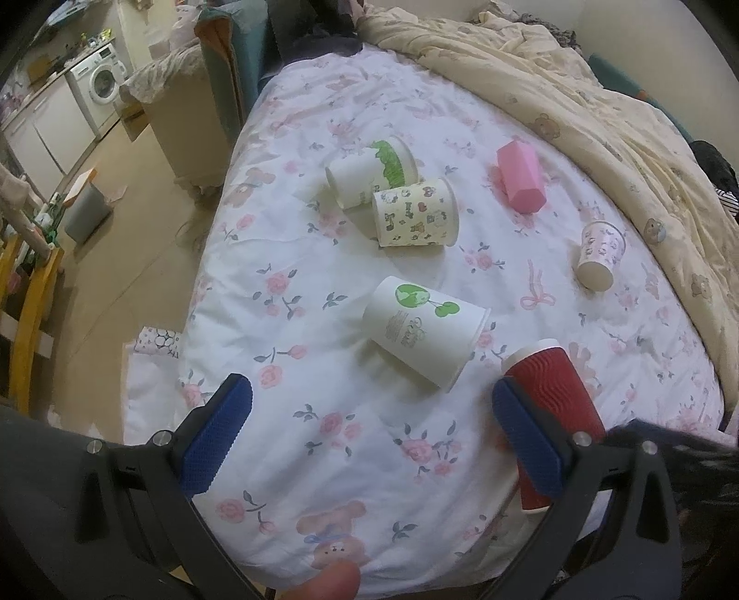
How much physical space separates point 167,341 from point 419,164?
61.3 cm

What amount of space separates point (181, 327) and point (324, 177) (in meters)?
0.705

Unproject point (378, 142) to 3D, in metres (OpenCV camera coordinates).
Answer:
(0.008, -0.162, 0.271)

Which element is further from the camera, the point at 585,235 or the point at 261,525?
the point at 585,235

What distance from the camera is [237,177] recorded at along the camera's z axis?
301 millimetres

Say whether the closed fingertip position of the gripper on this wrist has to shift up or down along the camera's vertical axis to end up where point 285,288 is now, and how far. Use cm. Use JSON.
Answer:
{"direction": "up", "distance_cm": 4.1}

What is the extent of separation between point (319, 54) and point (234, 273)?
65.2cm

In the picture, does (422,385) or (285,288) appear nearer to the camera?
(422,385)

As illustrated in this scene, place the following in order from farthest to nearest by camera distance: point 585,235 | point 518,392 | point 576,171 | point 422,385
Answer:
point 576,171 → point 585,235 → point 422,385 → point 518,392

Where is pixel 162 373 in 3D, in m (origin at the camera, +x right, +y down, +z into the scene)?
(-0.465, 0.173, 0.492)

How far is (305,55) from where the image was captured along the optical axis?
1.630ft

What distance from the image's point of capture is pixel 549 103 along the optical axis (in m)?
0.391

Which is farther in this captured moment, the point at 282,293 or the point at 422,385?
the point at 282,293

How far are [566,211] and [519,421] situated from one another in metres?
0.404

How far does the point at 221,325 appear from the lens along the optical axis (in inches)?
8.49

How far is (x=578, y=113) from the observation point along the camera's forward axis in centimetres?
39.4

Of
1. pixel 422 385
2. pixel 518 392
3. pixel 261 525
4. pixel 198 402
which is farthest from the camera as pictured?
pixel 422 385

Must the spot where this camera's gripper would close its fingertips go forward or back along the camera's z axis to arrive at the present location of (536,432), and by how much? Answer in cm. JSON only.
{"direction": "back", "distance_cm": 5.7}

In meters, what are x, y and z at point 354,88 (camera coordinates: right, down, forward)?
(-0.031, -0.388, 0.429)

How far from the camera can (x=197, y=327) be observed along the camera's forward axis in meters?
0.213

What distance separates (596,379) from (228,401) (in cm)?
33.4

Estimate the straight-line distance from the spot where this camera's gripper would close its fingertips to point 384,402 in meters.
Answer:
0.097

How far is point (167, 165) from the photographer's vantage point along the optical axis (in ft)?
3.305

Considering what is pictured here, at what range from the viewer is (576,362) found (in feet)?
0.793

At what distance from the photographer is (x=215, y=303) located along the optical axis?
0.223m

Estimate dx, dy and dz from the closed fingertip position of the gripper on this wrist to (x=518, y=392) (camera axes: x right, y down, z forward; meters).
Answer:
(0.056, 0.002, -0.037)

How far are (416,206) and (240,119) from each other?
407 mm
